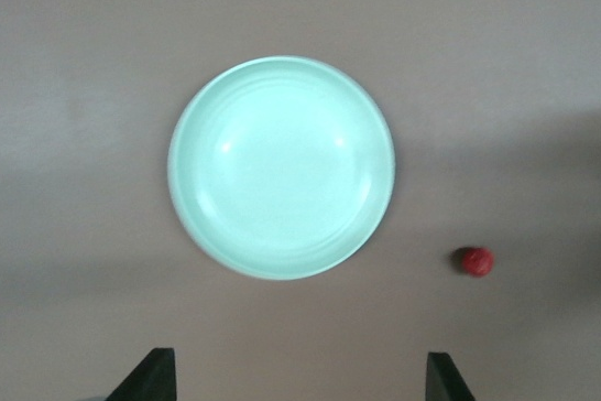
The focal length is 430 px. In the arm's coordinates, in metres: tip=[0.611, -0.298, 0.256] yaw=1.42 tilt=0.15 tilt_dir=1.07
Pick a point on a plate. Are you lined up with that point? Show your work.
Plate: at (282, 162)
Going straight down, the gripper lands at: (281, 243)
Gap right in the image ≈ 0.003 m
Gap up in the image ≈ 0.077 m
Image right, in the arm's axes = (cos(yaw), sin(yaw)) = (cos(1.42), sin(1.42)) = (0.150, 0.989)
Image up, in the arm's axes = (-sin(yaw), cos(yaw)) = (-0.989, 0.150)
Move = gap right × image right + gap up × image up = 0.003 × (0.150, 0.989) + 0.077 × (-0.989, 0.150) = (-0.076, 0.015) m
Goal = tip + move = (0.611, -0.298) + (-0.076, 0.015) = (0.535, -0.283) m
Length of the move = √((-0.076)² + 0.015²) = 0.077 m
Lined up (within 0.02 m)? 0.077 ≥ 0.02, so no
